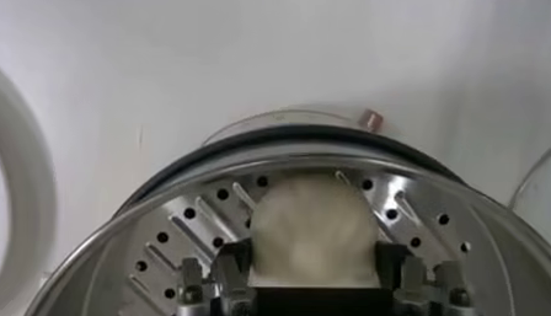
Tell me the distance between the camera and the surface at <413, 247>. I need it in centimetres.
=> The camera sees the surface at <413, 247> at a depth of 25.1 centimeters.
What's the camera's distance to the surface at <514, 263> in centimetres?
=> Measured from the camera, the surface at <514, 263> is 24.2 centimeters away.
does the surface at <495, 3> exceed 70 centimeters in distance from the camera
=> no
